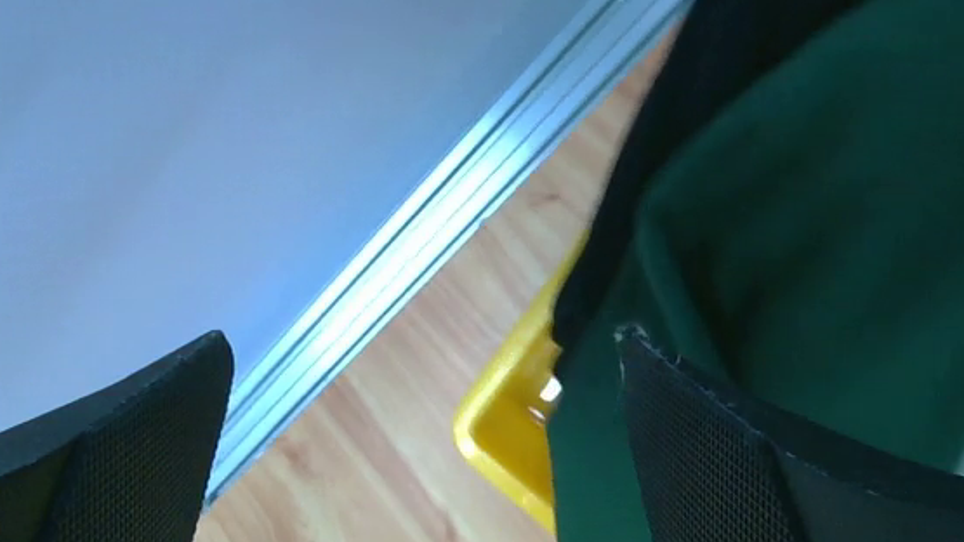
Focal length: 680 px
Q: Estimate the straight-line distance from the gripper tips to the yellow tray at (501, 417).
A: 18.3cm
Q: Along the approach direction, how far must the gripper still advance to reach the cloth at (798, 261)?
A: 3.3cm
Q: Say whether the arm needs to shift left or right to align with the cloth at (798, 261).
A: right
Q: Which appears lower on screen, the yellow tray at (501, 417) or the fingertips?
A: the yellow tray at (501, 417)
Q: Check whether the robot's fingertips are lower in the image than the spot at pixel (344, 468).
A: no
